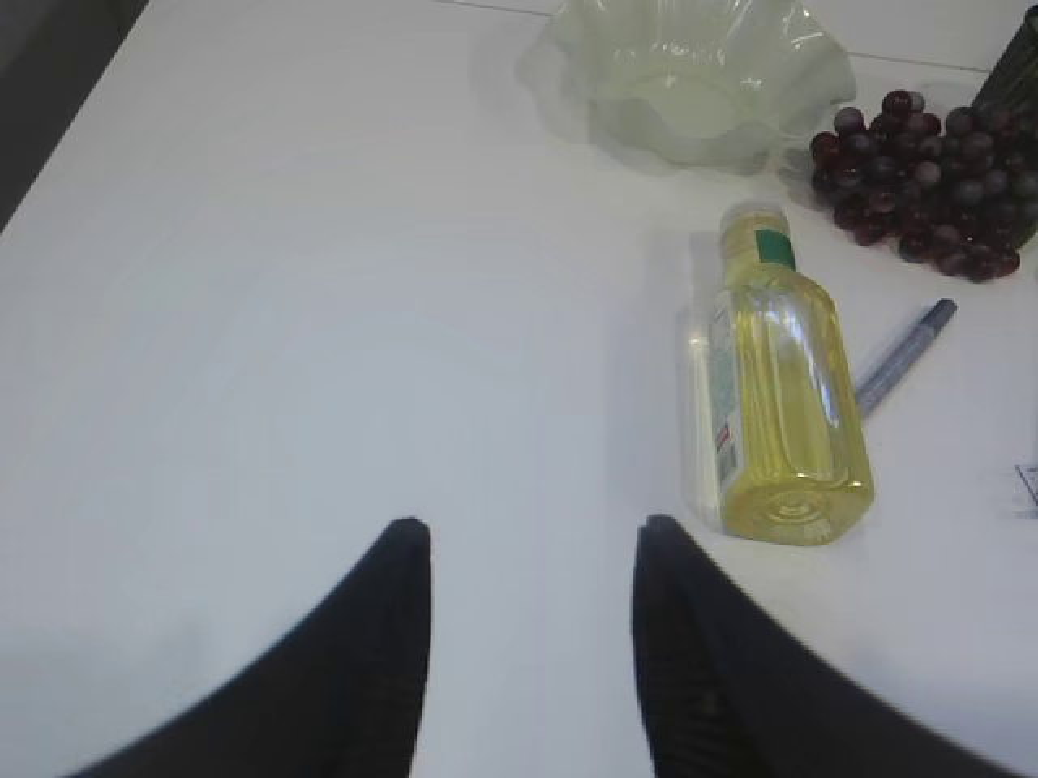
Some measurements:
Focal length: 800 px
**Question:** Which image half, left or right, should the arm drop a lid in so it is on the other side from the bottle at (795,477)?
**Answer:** left

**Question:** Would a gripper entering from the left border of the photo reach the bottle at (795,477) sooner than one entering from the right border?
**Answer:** no

